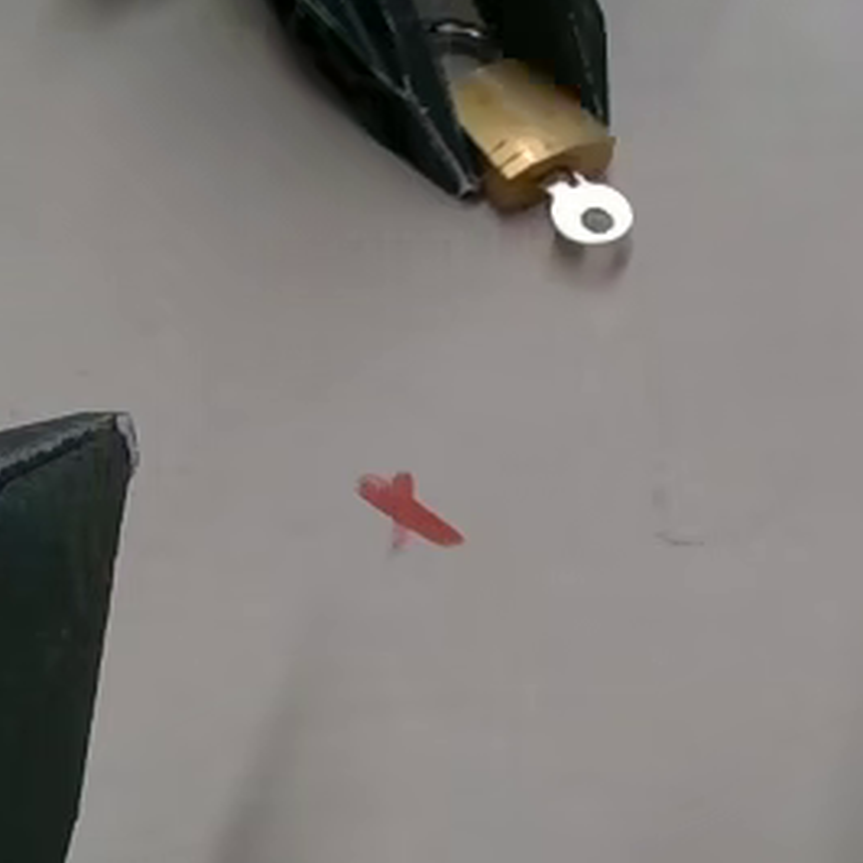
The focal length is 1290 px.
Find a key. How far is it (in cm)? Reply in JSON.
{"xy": [588, 209], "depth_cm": 20.6}
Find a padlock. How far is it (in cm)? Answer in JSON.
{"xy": [523, 134], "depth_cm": 20.9}
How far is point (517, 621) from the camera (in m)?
0.170
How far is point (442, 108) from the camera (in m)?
0.207
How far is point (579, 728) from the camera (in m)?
0.161
